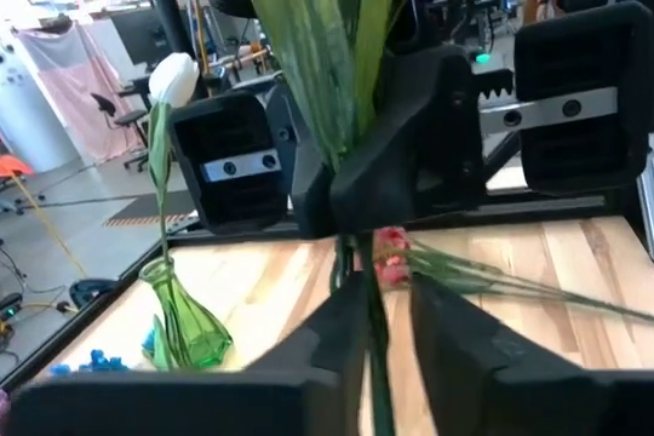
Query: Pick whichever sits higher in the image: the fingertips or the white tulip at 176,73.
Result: the white tulip at 176,73
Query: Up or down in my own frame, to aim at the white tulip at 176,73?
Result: up
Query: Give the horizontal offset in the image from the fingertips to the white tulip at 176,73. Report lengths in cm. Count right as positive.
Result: -16.6
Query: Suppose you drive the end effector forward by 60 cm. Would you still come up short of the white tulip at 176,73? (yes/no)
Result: no
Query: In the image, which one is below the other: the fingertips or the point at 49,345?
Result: the point at 49,345
